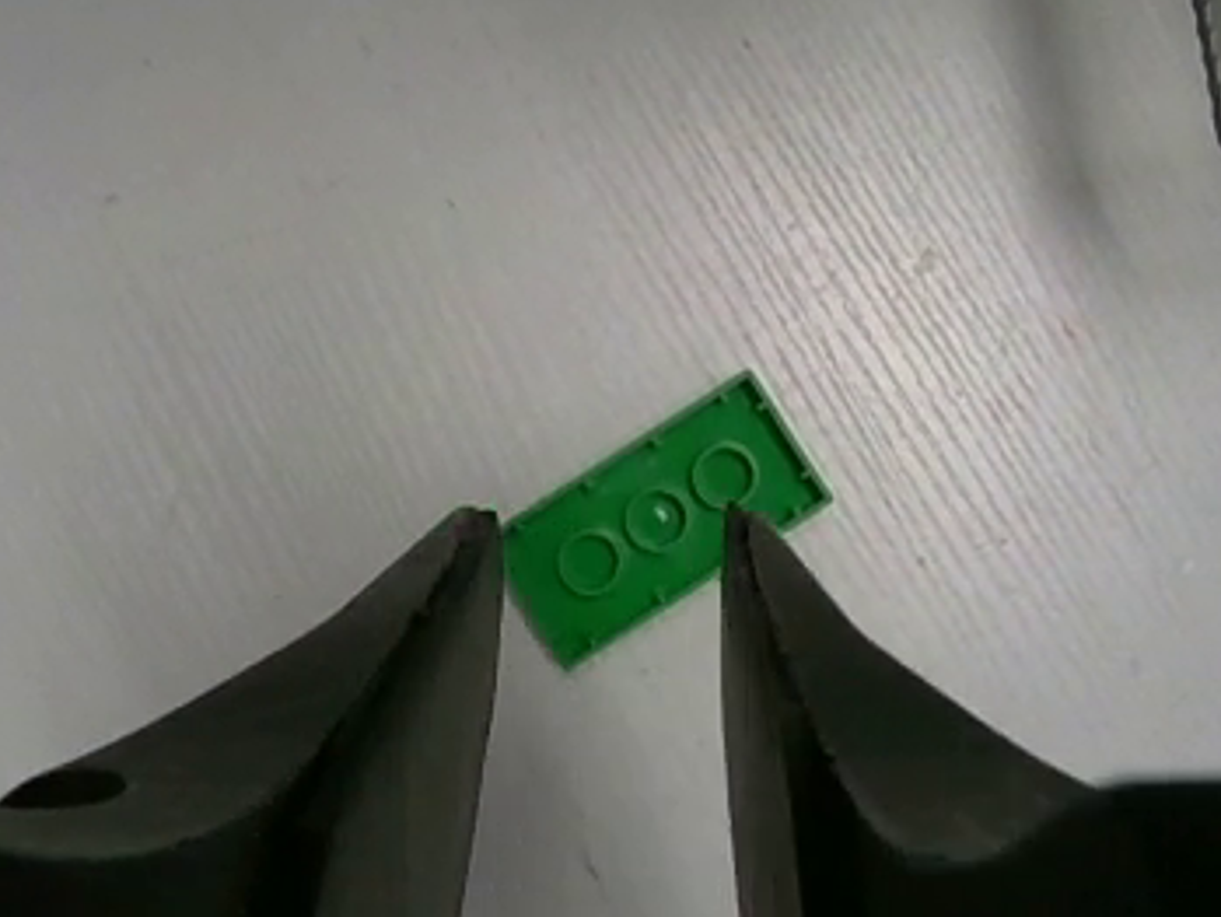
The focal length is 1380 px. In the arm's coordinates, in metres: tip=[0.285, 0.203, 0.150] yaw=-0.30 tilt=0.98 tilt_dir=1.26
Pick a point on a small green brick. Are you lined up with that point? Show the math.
Small green brick: at (631, 537)
Where the gripper would land if lowered vertically: (624, 531)
Offset right in the picture ≈ 0.001 m
Offset up in the picture ≈ -0.001 m
Picture right, in the arm's axes = (cos(yaw), sin(yaw)) = (cos(-0.30), sin(-0.30)) = (0.955, -0.296)
Picture up, in the arm's axes = (-sin(yaw), cos(yaw)) = (0.296, 0.955)
Move = offset right · picture right + offset up · picture up = 0.001 · (0.955, -0.296) + (-0.001) · (0.296, 0.955) = (0.001, -0.001) m
Goal = tip + move = (0.285, 0.203) + (0.001, -0.001) = (0.286, 0.202) m
Length of the move = √(0.001² + (-0.001)²) = 0.001 m
Lined up (within 0.02 m)? 0.001 < 0.02, so yes
